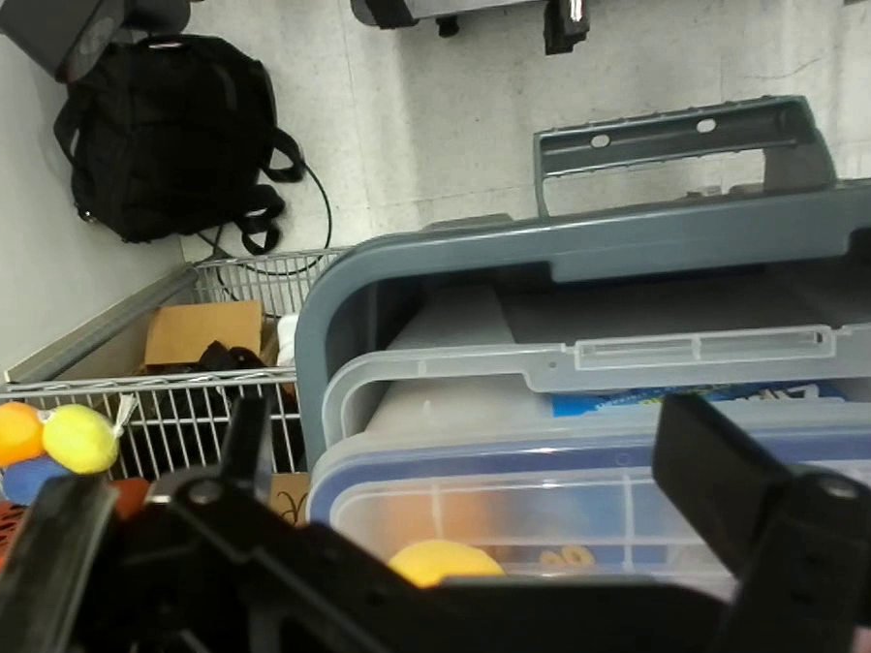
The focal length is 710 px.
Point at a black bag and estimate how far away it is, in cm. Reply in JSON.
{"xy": [171, 108], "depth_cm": 111.1}
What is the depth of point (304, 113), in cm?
135.3
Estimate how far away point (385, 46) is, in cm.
128.0
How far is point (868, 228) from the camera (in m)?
0.32
